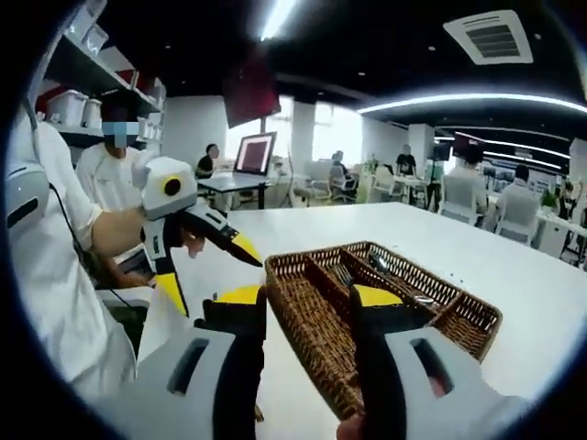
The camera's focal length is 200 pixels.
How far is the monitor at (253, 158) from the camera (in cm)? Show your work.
Actual size ≈ 21.2 cm
Endpoints: (250, 173), (259, 133)
Size in the image = √((259 − 250)² + (173 − 133)²) = 41 px
Distance = focal length × actual size ÷ size in the image = 200 × 21.2 ÷ 41 = 103.4 cm
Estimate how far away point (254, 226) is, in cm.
63.3
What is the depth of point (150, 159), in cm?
18.1
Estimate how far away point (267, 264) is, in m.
0.31
